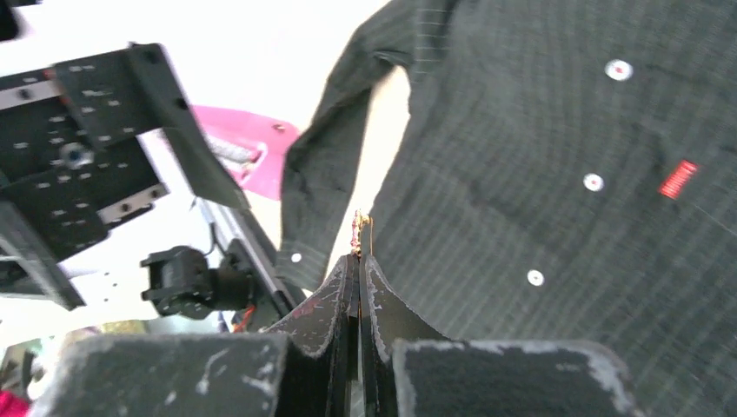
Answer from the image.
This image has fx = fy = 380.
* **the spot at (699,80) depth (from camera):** 19.1 centimeters.
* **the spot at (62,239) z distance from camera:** 20.8 centimeters.
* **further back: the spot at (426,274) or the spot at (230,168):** The spot at (230,168).
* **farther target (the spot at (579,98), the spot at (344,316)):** The spot at (579,98).
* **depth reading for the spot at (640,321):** 23.0 centimeters.
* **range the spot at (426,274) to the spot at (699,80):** 24.6 centimeters.
